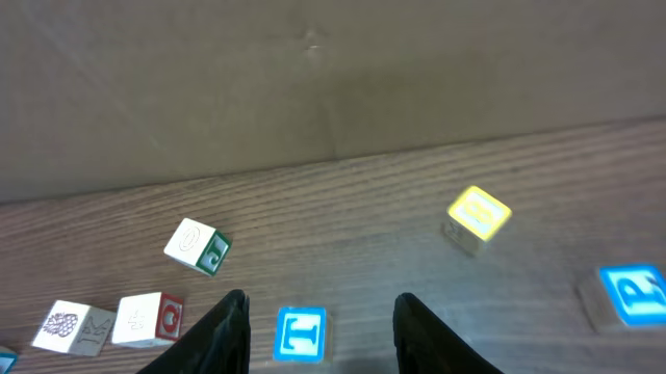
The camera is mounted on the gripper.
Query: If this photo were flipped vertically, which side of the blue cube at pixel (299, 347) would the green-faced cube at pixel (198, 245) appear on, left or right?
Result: Left.
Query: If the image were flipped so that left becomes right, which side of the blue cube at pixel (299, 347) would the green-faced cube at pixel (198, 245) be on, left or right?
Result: Right.
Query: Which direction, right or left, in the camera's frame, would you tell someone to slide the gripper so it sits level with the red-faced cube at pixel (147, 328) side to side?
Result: Left.
